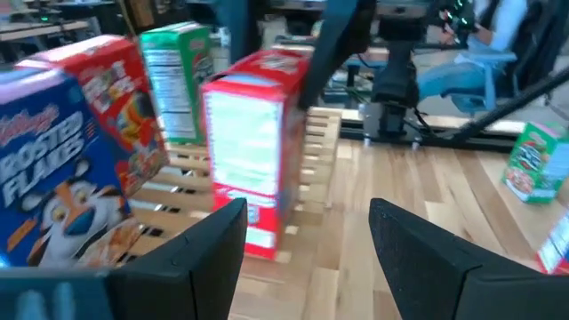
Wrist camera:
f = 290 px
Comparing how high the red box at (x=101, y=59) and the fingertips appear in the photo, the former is higher.
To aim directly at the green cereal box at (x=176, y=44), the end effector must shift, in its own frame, up.
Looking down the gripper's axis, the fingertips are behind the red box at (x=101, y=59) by 12.9 cm.
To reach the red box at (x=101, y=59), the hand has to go left.
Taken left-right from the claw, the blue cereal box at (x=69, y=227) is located 13.1 cm to the left.
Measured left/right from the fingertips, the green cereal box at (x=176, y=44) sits 11.6 cm to the left.
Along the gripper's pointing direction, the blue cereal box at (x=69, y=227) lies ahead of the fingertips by 4.0 cm.
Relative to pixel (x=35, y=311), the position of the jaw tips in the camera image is higher.
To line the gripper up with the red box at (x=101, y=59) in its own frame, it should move 14.8 cm to the left and 5.5 cm up.
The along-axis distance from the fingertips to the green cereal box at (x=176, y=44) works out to 19.8 cm.
